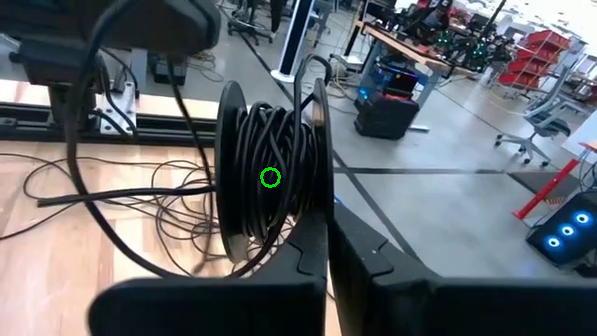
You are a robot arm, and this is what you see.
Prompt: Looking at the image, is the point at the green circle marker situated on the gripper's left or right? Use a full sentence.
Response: The point at the green circle marker is positioned to the gripper's left.

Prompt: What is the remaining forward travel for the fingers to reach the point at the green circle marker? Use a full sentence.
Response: Along where the gripper points, the separation between its tips and the point at the green circle marker is 0.7cm.

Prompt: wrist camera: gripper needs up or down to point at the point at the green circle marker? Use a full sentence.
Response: From the wrist cam's viewpoint, getting the tool on the point at the green circle marker means going up.

